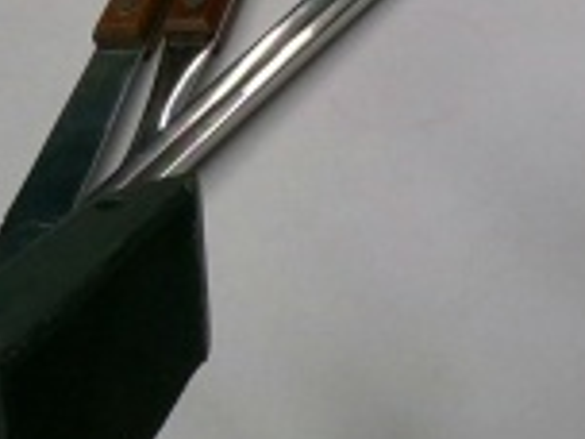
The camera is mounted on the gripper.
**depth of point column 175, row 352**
Estimated at 9.1 centimeters.

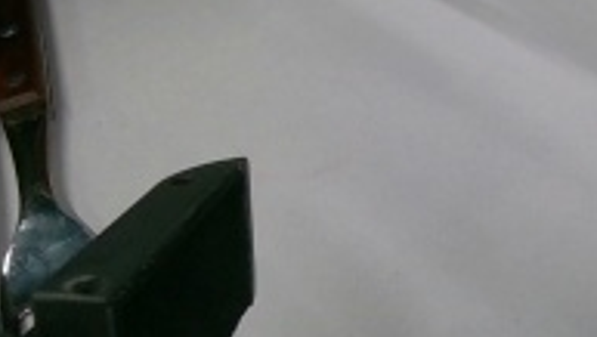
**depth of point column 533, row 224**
Estimated at 15.5 centimeters.

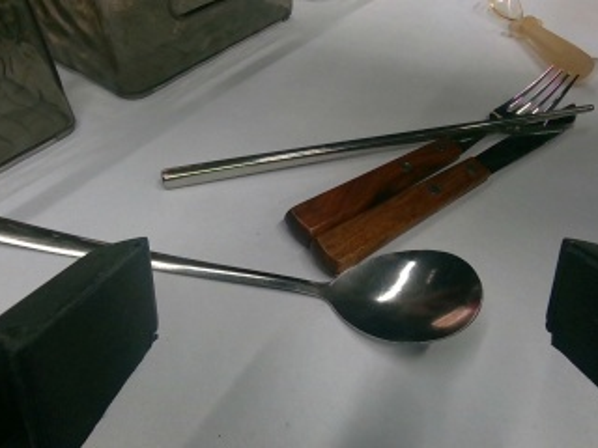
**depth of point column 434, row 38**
Estimated at 29.7 centimeters.

